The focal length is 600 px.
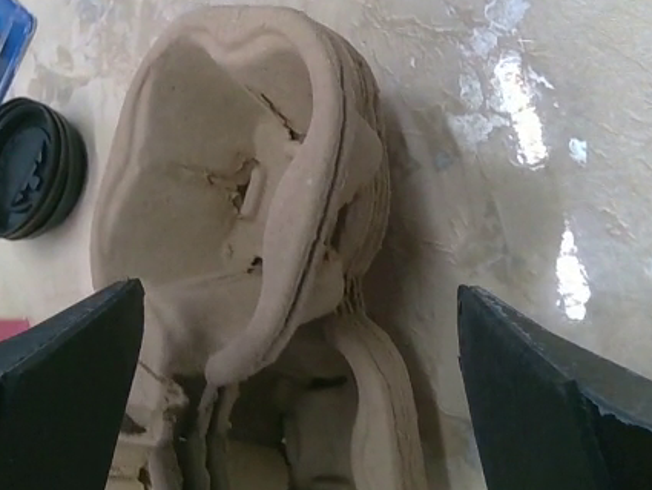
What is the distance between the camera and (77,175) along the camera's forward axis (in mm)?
377

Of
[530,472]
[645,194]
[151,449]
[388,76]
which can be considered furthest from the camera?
[388,76]

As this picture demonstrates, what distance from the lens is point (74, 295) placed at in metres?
0.379

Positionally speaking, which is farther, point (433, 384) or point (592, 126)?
point (433, 384)

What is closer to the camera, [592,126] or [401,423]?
[401,423]

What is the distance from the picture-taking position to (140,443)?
0.171m

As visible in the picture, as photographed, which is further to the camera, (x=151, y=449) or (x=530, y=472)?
(x=151, y=449)

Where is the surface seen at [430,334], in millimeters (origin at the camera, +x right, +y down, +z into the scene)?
(42, 36, 244)

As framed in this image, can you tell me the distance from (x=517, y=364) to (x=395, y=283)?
0.483ft

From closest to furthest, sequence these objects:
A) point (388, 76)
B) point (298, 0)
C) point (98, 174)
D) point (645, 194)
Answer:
point (645, 194) → point (388, 76) → point (298, 0) → point (98, 174)

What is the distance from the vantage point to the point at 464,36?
0.806 feet

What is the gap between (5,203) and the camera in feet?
1.300

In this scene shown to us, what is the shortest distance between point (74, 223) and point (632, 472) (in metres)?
0.376

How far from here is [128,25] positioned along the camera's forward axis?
37.5 centimetres

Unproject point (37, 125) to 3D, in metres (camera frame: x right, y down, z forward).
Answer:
(-0.190, -0.079, 0.390)

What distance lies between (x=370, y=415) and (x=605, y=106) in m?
0.138

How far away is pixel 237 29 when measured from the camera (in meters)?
0.181

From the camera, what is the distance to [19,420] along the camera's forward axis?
3.63 inches

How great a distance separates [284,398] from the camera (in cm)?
24.9

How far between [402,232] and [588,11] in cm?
11.2

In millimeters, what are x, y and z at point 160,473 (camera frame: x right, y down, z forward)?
(-47, 64, 172)

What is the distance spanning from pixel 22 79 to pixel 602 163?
411mm

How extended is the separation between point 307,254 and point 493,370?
0.057m
